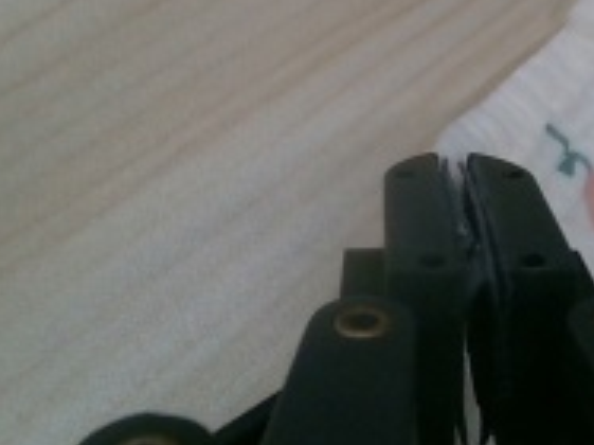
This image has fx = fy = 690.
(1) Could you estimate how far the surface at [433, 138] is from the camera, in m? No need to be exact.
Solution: 0.13 meters
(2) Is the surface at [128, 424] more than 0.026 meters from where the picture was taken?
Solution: yep
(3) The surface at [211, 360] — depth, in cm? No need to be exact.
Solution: 11 centimeters
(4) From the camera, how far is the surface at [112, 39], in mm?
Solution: 124 millimeters
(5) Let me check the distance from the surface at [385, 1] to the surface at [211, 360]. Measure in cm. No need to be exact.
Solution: 8 centimeters
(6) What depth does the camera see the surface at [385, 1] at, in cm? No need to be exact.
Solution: 14 centimeters
